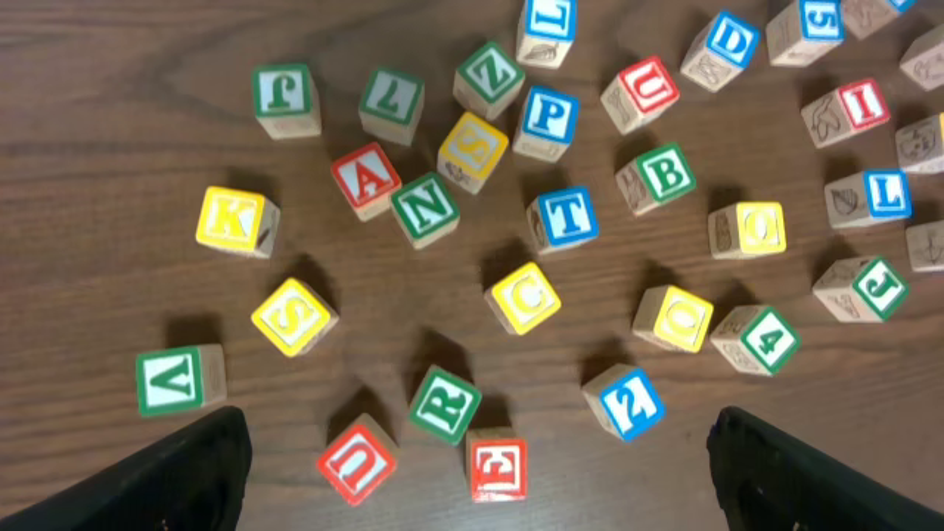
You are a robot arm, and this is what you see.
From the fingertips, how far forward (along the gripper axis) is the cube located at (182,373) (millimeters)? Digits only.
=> 117
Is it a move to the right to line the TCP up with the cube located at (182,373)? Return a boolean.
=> false
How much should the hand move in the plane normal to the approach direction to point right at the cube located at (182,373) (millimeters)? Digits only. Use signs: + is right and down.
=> [-145, 79]
